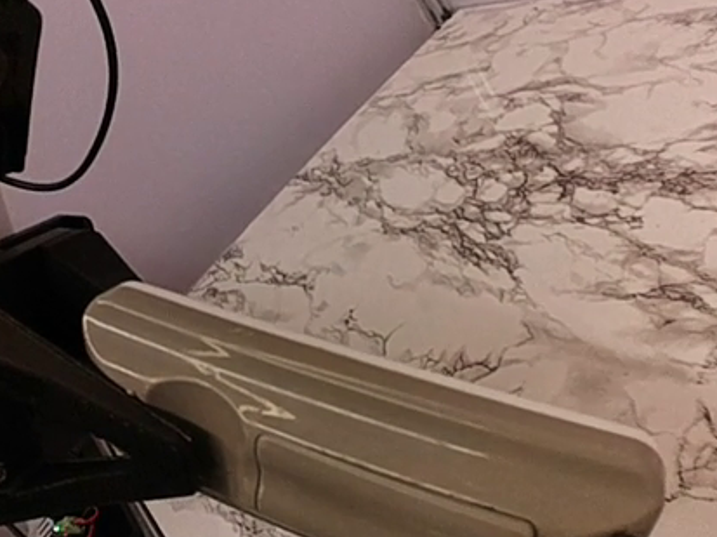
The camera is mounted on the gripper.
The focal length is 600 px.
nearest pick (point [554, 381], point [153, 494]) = point [153, 494]
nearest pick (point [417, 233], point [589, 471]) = point [589, 471]
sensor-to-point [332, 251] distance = 53.7 centimeters
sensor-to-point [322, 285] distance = 50.8 centimeters
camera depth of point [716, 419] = 24.9 centimeters
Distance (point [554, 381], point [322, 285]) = 24.0 centimeters
